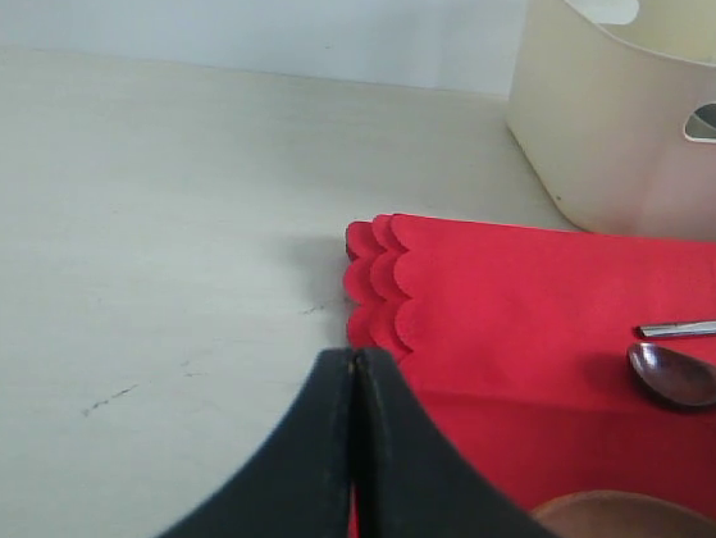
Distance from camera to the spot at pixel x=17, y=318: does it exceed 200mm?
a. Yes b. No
a

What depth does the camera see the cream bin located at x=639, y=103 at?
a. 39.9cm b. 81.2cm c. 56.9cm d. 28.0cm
a

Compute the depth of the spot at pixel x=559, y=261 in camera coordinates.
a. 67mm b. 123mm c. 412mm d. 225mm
c

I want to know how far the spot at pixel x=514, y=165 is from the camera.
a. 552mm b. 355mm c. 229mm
a

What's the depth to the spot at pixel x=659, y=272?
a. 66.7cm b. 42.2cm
b

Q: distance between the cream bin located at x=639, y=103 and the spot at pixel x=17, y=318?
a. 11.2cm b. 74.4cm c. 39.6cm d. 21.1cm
c

